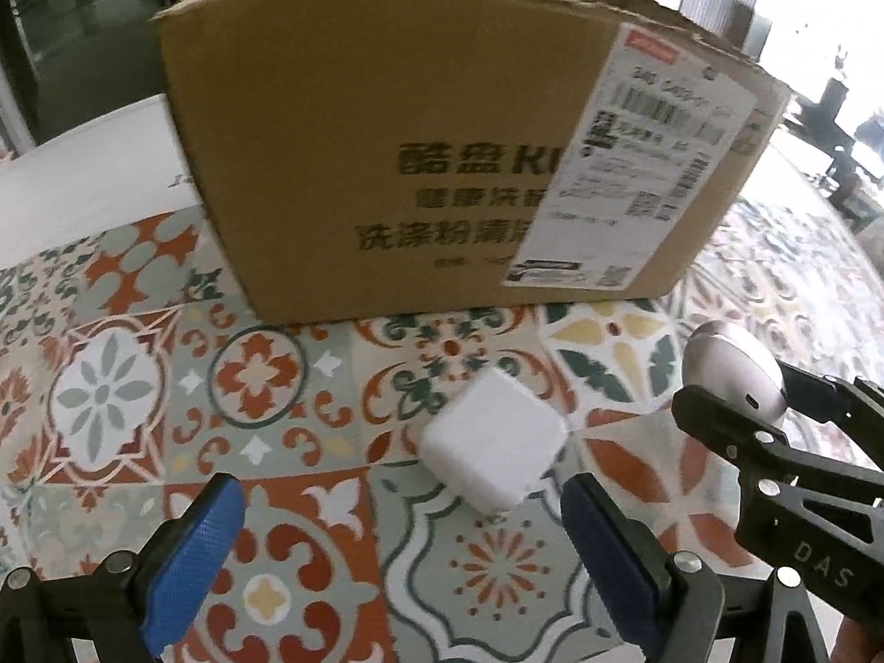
> From the camera's view, to reach the brown cardboard box at pixel column 353, row 98, which way must the white cube charger travel horizontally?
left
> Looking at the gripper camera image, is the white cube charger wider than 9.5 centimetres? Return a boolean.
false
> The white cube charger won't move. To reach it, does the brown cardboard box at pixel column 353, row 98 go up or down in the image?
down
